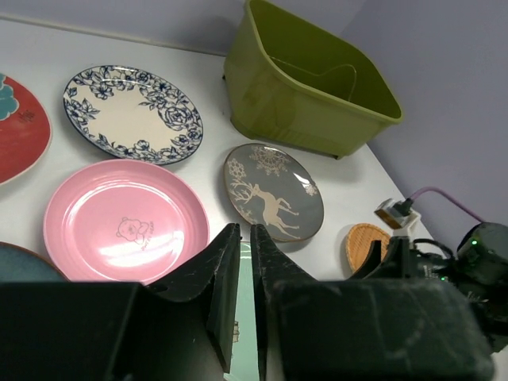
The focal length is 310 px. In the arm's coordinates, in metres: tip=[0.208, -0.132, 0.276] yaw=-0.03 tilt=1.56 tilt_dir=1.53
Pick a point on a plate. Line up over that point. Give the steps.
Plate: pixel (124, 220)
Where the gripper would land: (133, 344)
Error right in the picture ~ -0.045 m
Error up in the picture ~ 0.146 m
Picture right, in the arm's axes = (cos(yaw), sin(yaw)) = (cos(-0.03), sin(-0.03)) = (1.000, -0.030)
Picture up, in the arm's axes = (-sin(yaw), cos(yaw)) = (0.030, 1.000)
Move = error right * picture right + error up * picture up = -0.045 * (1.000, -0.030) + 0.146 * (0.030, 1.000) = (-0.041, 0.147) m
Goal = tip + move = (0.208, -0.132) + (-0.041, 0.147) = (0.167, 0.015) m
Length of the move = sqrt((-0.041)**2 + 0.147**2) = 0.153 m
Already lined up (within 0.02 m)? 0.153 >= 0.02, so no
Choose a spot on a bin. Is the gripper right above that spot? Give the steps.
Bin: pixel (305, 90)
Where the gripper would land: (133, 344)
Error right in the picture ~ 0.162 m
Error up in the picture ~ 0.378 m
Picture right, in the arm's axes = (cos(yaw), sin(yaw)) = (cos(-0.03), sin(-0.03)) = (1.000, -0.030)
Picture up, in the arm's axes = (-sin(yaw), cos(yaw)) = (0.030, 1.000)
Move = error right * picture right + error up * picture up = 0.162 * (1.000, -0.030) + 0.378 * (0.030, 1.000) = (0.173, 0.373) m
Goal = tip + move = (0.208, -0.132) + (0.173, 0.373) = (0.381, 0.241) m
Length of the move = sqrt(0.173**2 + 0.373**2) = 0.411 m
Lined up (within 0.02 m)? 0.411 >= 0.02, so no
